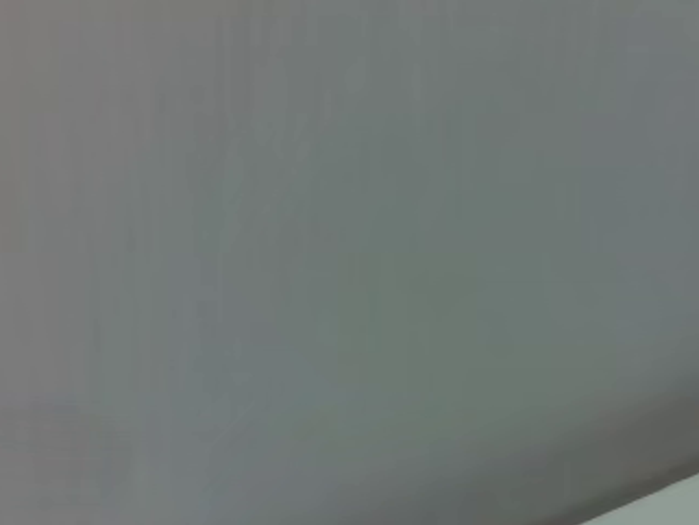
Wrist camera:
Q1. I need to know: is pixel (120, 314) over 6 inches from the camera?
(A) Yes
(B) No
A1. (A) Yes

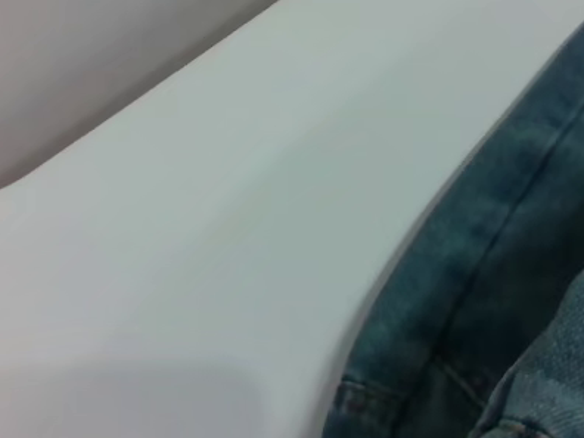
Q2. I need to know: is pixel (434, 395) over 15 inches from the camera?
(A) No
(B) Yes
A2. (A) No

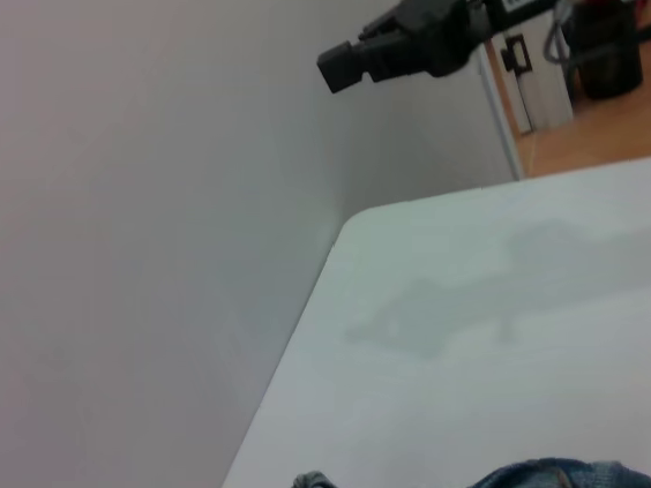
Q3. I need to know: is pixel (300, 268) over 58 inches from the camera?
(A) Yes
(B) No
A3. (B) No

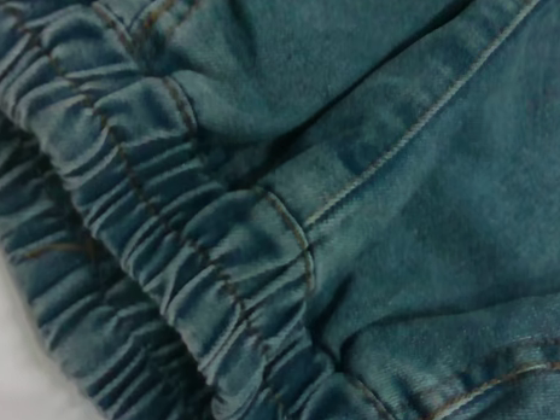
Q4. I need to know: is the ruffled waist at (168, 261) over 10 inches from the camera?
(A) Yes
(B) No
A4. (B) No

